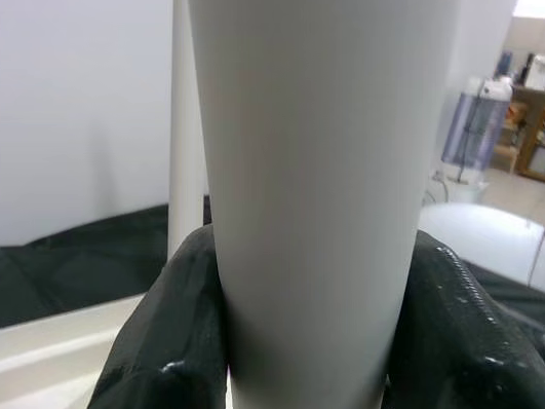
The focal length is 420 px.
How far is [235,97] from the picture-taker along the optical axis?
0.183 ft

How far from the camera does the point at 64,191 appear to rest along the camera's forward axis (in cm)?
55.0

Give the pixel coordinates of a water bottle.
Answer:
(479, 125)

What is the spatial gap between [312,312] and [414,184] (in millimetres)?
24

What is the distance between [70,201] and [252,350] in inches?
22.20

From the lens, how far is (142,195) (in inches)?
25.59

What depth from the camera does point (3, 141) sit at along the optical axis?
1.565 feet

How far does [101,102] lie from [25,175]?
0.134 metres

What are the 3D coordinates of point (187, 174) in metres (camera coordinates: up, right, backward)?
(0.028, -0.080, -0.392)

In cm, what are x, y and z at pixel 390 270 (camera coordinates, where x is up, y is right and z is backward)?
(-1.0, 1.8, -6.2)

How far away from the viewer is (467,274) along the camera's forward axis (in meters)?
0.068

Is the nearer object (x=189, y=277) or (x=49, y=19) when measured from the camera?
(x=189, y=277)

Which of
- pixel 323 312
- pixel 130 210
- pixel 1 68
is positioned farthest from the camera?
pixel 130 210

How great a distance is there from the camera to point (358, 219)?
0.187 feet

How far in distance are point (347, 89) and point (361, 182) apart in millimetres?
12

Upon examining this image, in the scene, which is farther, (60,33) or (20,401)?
(60,33)

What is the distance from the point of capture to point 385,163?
5.6cm

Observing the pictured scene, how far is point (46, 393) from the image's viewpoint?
34.1cm
